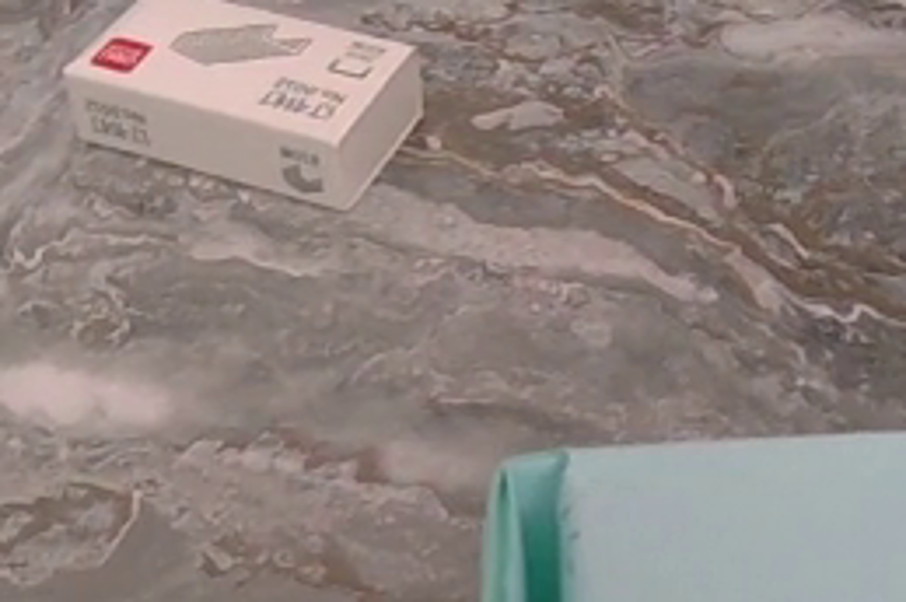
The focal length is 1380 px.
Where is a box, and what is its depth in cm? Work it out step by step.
Pixel: (211, 85)
Opposite edges: (86, 55), (405, 135)
Span in pixels = √((405 - 86)² + (135 - 55)²) = 329 px
Real span ≈ 5.7 cm
Depth = focal length × real span / span in pixels = 1380 × 5.7 / 329 = 23.9 cm
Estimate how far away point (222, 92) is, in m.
0.23
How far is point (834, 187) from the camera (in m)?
0.24
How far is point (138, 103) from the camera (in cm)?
23.6
